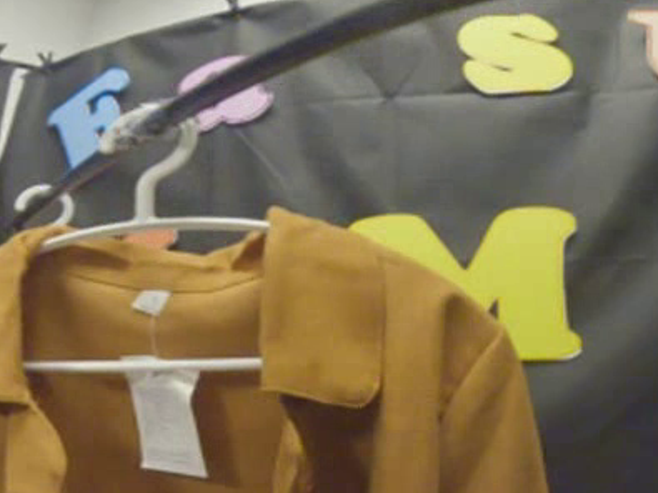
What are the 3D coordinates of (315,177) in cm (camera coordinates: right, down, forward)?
(-2.1, -12.9, 80.8)

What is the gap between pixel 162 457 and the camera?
267mm

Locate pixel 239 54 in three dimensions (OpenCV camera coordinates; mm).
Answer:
(-169, -443, 897)

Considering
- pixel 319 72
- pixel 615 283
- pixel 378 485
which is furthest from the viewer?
pixel 319 72

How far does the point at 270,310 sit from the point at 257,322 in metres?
0.04

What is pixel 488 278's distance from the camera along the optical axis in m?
0.69

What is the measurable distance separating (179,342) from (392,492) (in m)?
0.14

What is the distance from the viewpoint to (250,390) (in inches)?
10.06

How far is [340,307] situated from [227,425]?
10.4 cm

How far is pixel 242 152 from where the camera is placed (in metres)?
0.86

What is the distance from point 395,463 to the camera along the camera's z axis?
0.22m

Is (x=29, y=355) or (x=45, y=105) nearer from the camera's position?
(x=29, y=355)

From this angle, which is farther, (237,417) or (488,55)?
(488,55)

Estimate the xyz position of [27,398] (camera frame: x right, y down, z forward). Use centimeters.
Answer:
(-15.8, 7.8, 21.5)

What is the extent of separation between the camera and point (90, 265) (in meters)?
0.28

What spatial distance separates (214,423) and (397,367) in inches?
4.48

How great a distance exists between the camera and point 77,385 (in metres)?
0.27

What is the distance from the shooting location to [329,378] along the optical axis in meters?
0.22

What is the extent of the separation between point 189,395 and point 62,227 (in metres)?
0.14

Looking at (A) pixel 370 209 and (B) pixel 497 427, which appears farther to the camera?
(A) pixel 370 209

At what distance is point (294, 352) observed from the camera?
219 mm

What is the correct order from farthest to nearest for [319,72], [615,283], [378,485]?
[319,72] → [615,283] → [378,485]

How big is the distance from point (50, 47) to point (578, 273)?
121.1 cm
